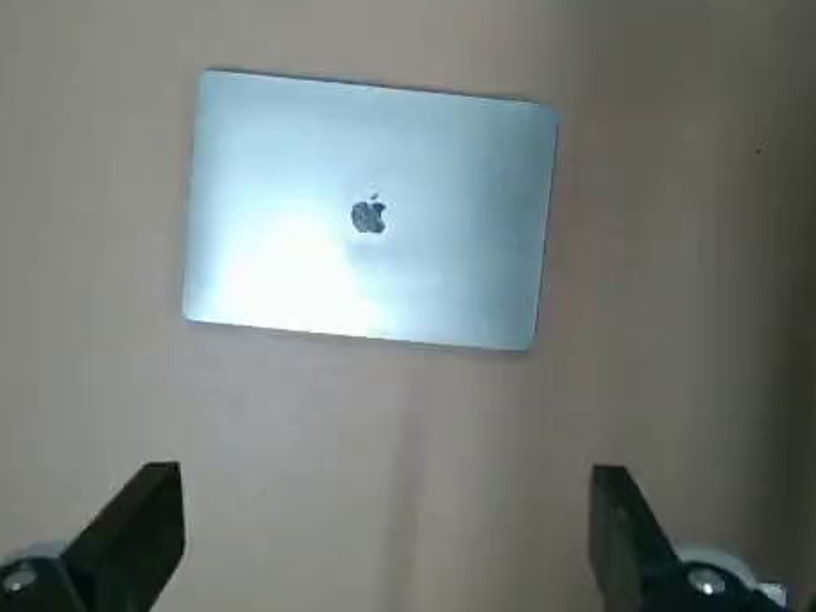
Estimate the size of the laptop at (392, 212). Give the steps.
Actual size ~ 30.5 cm
Opposite edges: (190, 194), (545, 226)
Size in the image = sqrt((545 - 190)**2 + (226 - 194)**2) = 356 px
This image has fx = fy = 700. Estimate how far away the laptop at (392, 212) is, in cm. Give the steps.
Distance from the camera = focal length * actual size / size in the image = 700 * 30.5 / 356 = 60.0 cm
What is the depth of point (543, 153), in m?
0.597
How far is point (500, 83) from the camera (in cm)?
59.4
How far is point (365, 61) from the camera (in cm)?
59.0
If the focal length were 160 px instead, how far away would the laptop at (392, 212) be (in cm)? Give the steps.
Distance from the camera = focal length * actual size / size in the image = 160 * 30.5 / 356 = 13.7 cm
